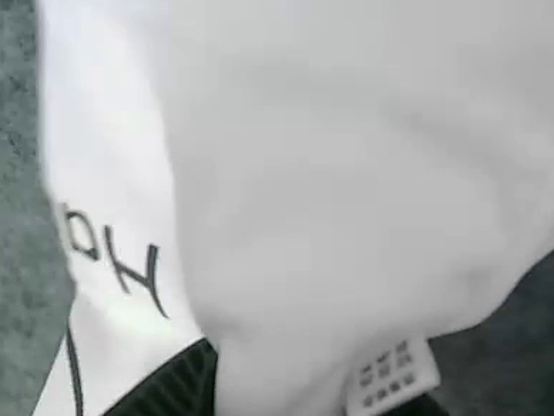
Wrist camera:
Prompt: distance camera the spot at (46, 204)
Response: 19.7 cm

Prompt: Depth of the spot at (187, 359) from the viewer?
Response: 11.9 cm

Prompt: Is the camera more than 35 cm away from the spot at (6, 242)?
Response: No

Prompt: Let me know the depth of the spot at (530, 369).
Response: 19.0 cm

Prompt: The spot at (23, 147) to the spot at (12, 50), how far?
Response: 2.7 cm

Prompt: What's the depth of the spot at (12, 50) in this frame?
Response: 18.6 cm

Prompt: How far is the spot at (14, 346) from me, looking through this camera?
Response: 21.1 cm

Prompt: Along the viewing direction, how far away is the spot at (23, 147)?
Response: 19.3 cm

